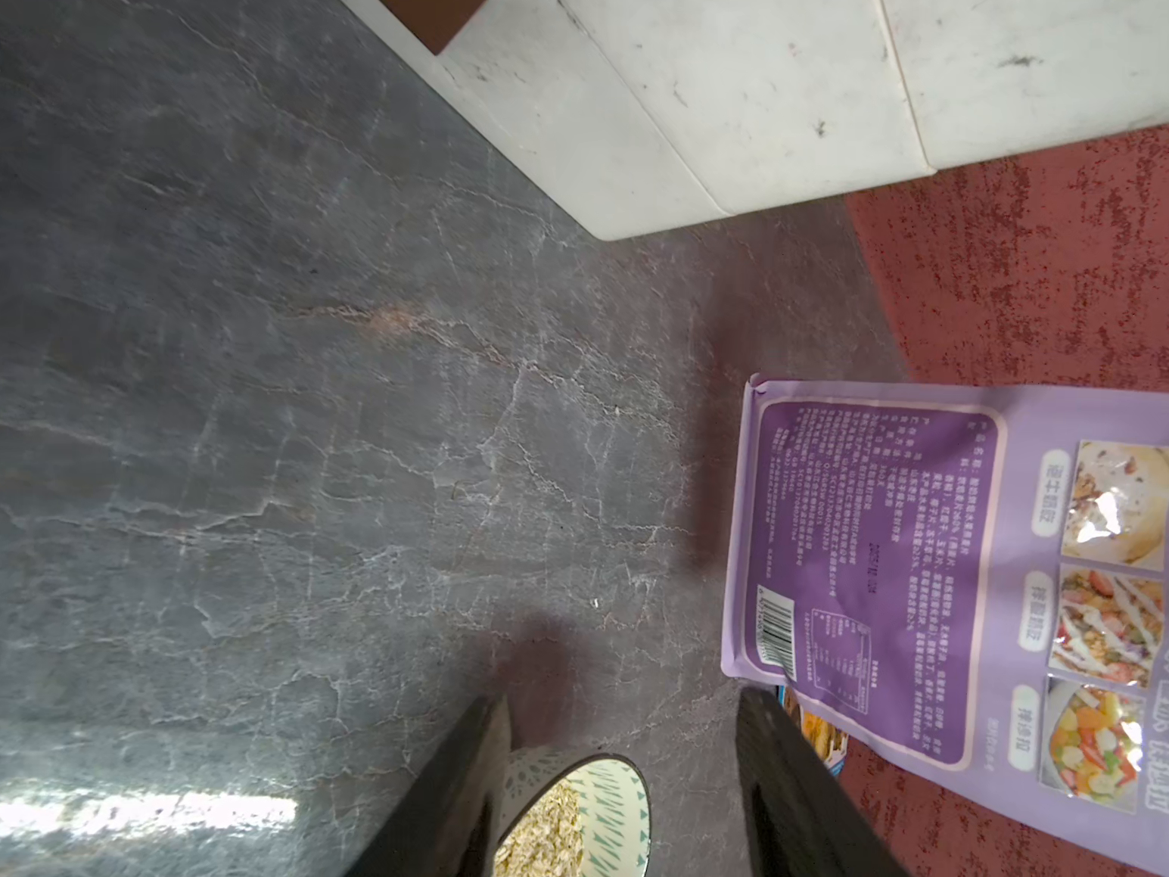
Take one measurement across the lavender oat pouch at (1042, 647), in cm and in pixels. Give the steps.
True size ≈ 16.4 cm
Edges: (1035, 826), (1053, 387)
Size in pixels = sqrt((1053 - 1035)^2 + (826 - 387)^2) = 439 px
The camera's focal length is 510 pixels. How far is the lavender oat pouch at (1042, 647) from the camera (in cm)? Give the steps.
Depth = focal length * true size / size in pixels = 510 * 16.4 / 439 = 19.1 cm
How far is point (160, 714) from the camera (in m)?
0.15
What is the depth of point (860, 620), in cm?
24.2
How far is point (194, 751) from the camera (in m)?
0.16
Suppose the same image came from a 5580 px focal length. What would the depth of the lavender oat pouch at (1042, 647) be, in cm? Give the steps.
Depth = focal length * true size / size in pixels = 5580 * 16.4 / 439 = 208.5 cm
